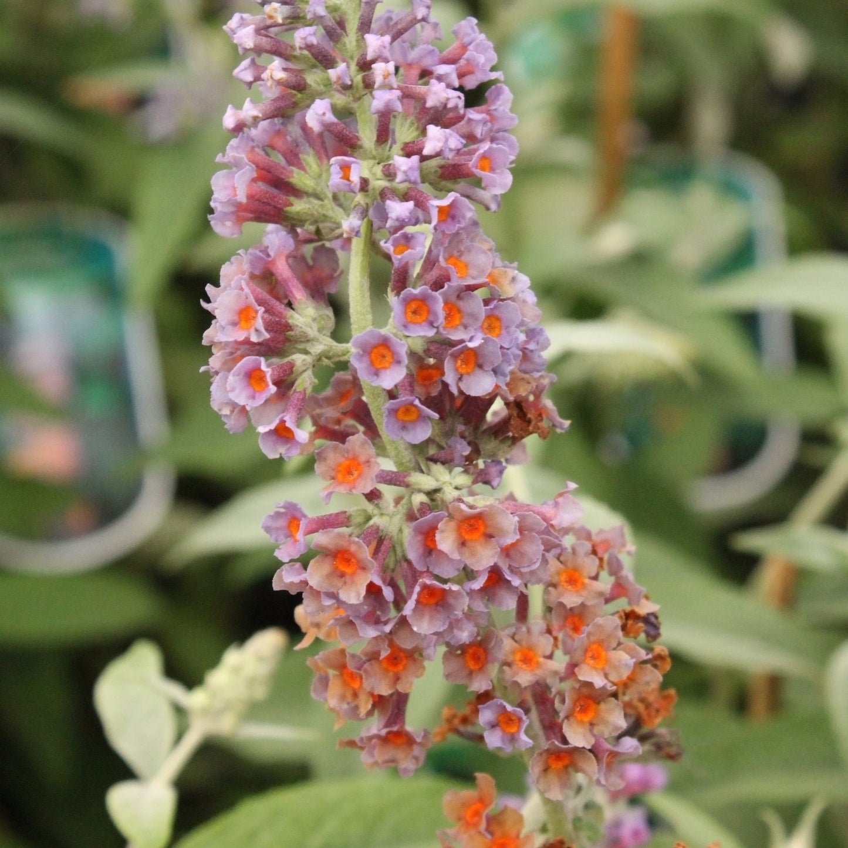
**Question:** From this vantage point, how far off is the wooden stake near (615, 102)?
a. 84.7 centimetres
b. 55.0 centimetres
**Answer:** b

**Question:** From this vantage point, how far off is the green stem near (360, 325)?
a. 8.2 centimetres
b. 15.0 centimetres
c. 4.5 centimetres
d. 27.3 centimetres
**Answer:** d

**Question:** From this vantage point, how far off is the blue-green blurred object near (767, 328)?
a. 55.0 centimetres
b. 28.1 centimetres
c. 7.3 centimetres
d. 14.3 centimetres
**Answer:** a

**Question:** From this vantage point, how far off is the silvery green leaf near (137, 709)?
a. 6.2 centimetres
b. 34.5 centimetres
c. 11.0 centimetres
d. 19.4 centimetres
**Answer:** b

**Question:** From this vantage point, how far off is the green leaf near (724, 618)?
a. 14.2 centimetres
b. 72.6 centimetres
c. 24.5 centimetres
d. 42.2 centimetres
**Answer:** d

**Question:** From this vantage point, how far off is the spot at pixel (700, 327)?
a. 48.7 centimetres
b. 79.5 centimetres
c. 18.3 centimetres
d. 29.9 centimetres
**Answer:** a

